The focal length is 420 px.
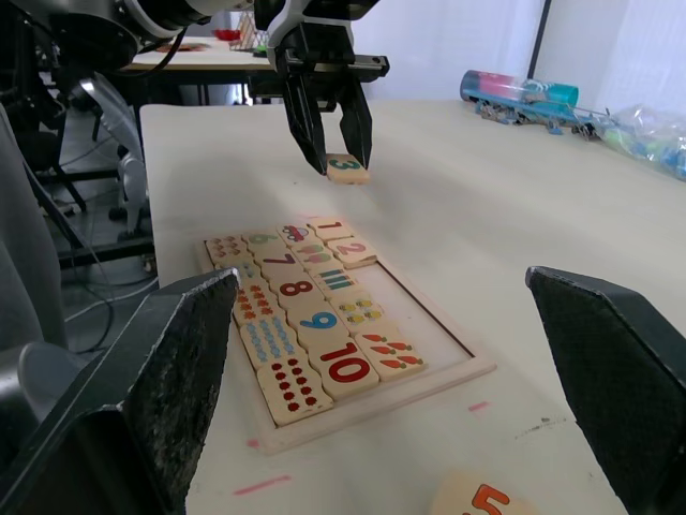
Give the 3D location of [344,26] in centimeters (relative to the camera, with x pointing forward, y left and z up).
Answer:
(28.8, -0.2, 15.9)

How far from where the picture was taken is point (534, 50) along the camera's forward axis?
3.251 ft

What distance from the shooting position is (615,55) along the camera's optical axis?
2.719ft

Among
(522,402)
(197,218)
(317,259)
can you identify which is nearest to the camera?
(522,402)

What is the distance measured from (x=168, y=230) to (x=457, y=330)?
9.63 inches

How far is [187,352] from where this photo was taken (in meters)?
0.07

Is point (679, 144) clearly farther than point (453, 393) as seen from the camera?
Yes

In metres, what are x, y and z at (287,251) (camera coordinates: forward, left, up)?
(0.313, 0.040, 0.003)

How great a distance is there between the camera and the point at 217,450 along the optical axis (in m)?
0.18

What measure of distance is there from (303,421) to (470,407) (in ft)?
0.27

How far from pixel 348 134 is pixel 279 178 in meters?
0.17

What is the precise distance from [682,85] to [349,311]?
2.792 ft

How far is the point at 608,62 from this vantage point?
0.84 meters

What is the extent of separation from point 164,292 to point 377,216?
32.0 cm

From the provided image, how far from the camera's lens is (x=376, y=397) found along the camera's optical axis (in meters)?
0.20

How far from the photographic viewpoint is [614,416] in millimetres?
71

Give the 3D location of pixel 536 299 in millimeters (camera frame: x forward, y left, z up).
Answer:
(97, -46, -10)

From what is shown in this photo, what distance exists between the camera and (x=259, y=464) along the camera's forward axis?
0.566 feet

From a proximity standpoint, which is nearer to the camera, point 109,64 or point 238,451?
point 238,451

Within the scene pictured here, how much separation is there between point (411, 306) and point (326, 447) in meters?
0.11

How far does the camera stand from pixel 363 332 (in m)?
0.24

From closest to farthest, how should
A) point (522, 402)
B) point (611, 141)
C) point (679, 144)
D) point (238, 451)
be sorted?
point (238, 451), point (522, 402), point (679, 144), point (611, 141)

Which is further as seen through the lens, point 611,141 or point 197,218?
point 611,141
